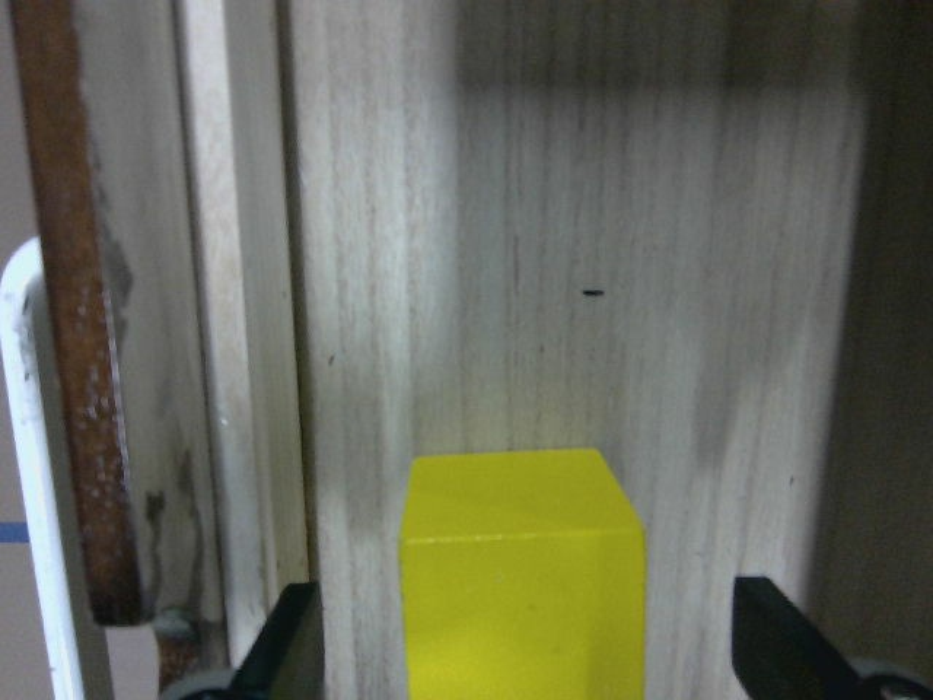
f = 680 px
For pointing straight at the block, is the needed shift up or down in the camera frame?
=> up
